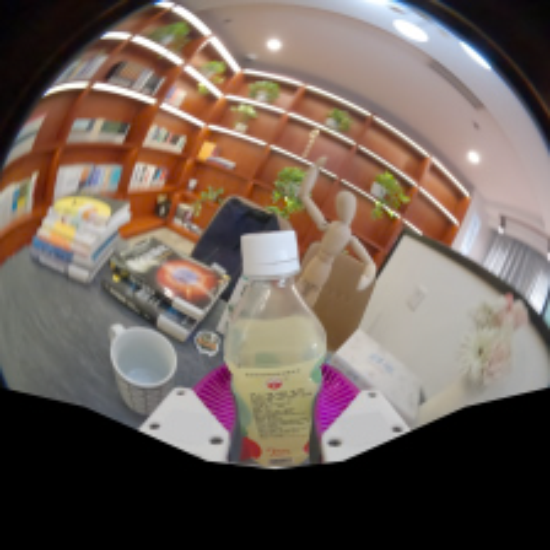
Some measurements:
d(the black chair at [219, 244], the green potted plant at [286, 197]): 134.5cm
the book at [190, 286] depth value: 39.7cm
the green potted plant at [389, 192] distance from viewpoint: 185.2cm
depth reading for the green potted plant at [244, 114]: 183.4cm
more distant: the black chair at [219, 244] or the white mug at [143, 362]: the black chair
